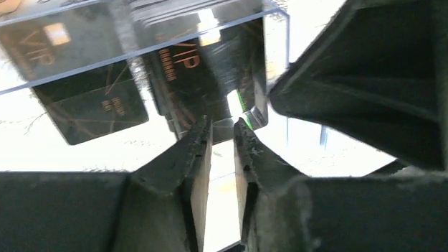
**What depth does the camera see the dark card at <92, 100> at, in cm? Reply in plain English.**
The camera sees the dark card at <92, 100> at a depth of 18.3 centimeters.

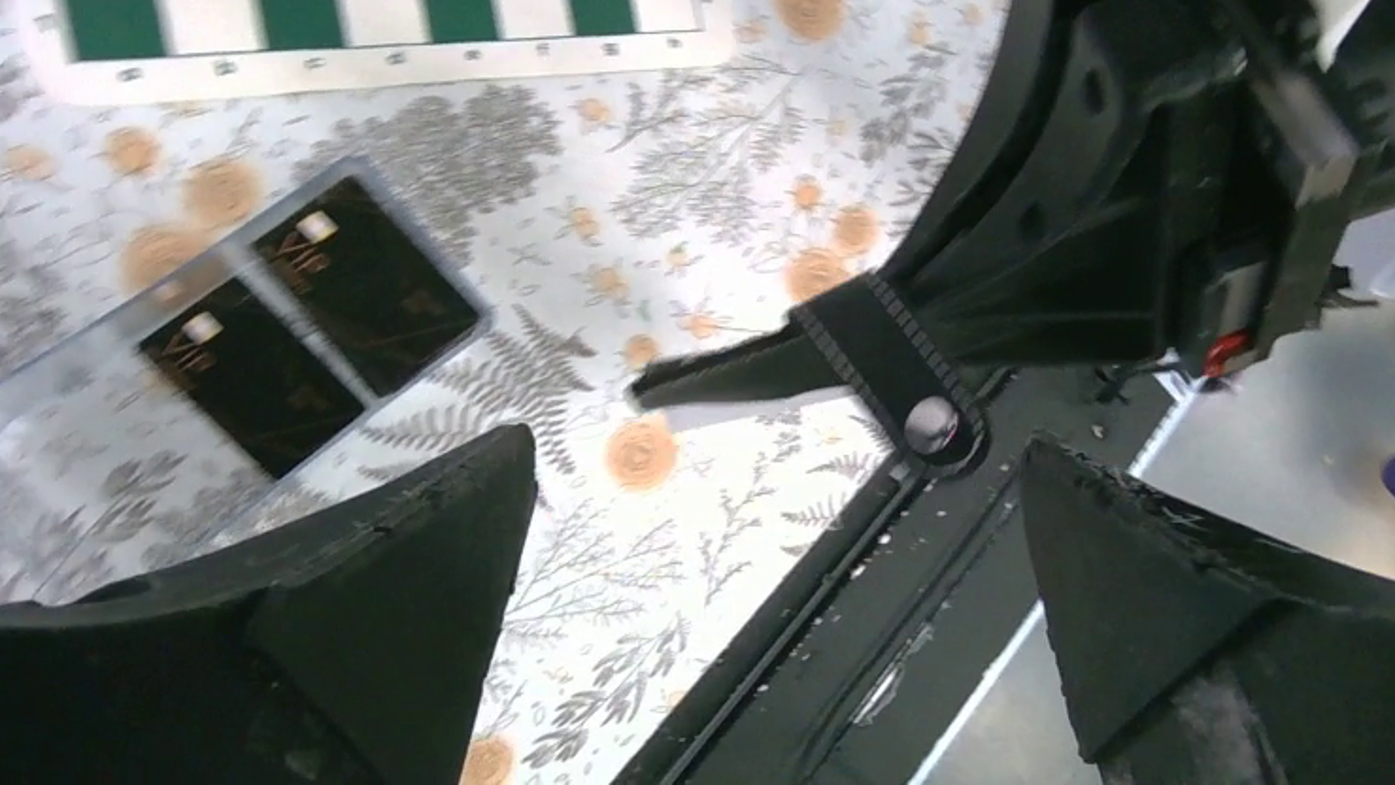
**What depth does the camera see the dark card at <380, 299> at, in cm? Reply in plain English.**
The camera sees the dark card at <380, 299> at a depth of 37.5 centimeters.

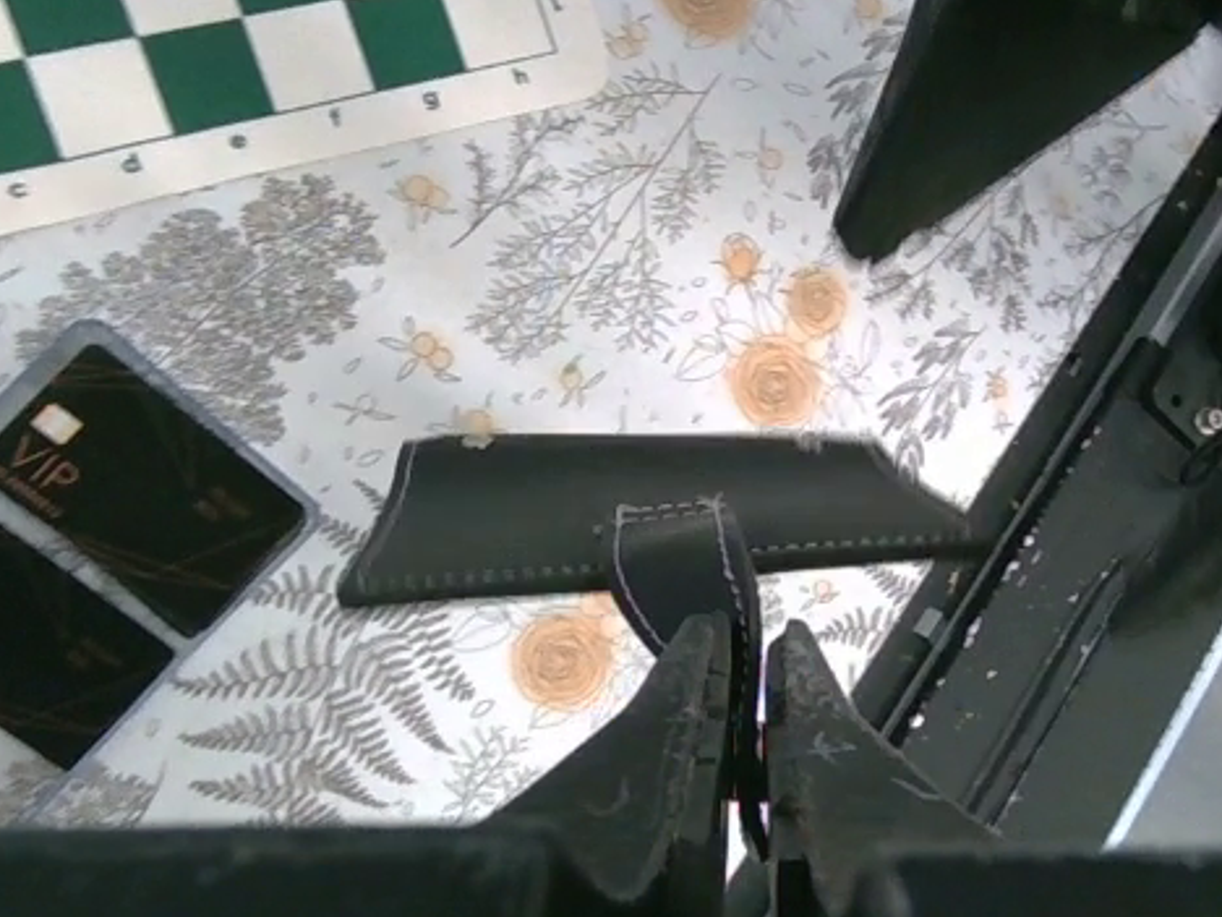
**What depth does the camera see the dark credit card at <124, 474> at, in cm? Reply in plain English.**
The camera sees the dark credit card at <124, 474> at a depth of 35.8 centimeters.

